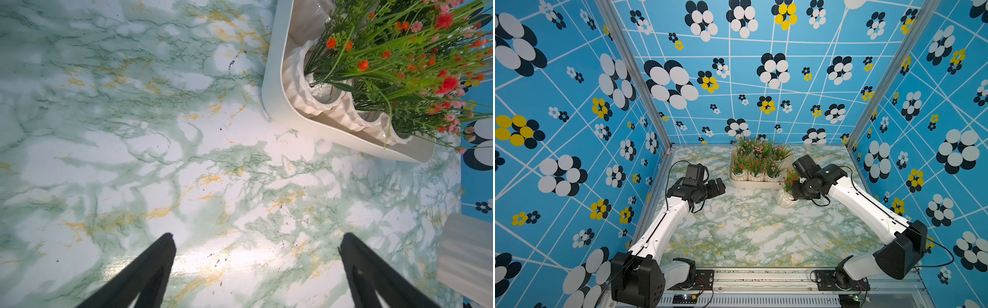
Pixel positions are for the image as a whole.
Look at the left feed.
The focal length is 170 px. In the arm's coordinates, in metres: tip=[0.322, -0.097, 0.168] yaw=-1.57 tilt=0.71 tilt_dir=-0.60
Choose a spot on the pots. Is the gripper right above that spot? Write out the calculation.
Pots: at (298, 82)
Where the gripper would land: (205, 195)
Error right in the image ≈ 0.090 m
Error up in the image ≈ 0.131 m
Image right, in the arm's axes = (cos(yaw), sin(yaw)) = (cos(-1.57), sin(-1.57)) = (0.001, -1.000)
Image up, in the arm's axes = (-sin(yaw), cos(yaw)) = (1.000, 0.001)
Move = error right × image right + error up × image up = 0.090 × (0.001, -1.000) + 0.131 × (1.000, 0.001) = (0.131, -0.090) m
Target = tip + move = (0.322, -0.097) + (0.131, -0.090) = (0.453, -0.187) m
Distance to move = √(0.131² + (-0.090)²) = 0.159 m
Lined up (within 0.02 m)? 0.159 ≥ 0.02, so no
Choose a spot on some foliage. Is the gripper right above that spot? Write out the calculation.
Foliage: at (386, 66)
Where the gripper would land: (205, 195)
Error right in the image ≈ 0.132 m
Error up in the image ≈ 0.124 m
Image right, in the arm's axes = (cos(yaw), sin(yaw)) = (cos(-1.57), sin(-1.57)) = (0.001, -1.000)
Image up, in the arm's axes = (-sin(yaw), cos(yaw)) = (1.000, 0.001)
Move = error right × image right + error up × image up = 0.132 × (0.001, -1.000) + 0.124 × (1.000, 0.001) = (0.124, -0.132) m
Target = tip + move = (0.322, -0.097) + (0.124, -0.132) = (0.446, -0.229) m
Distance to move = √(0.124² + (-0.132)²) = 0.181 m
Lined up (within 0.02 m)? 0.181 ≥ 0.02, so no
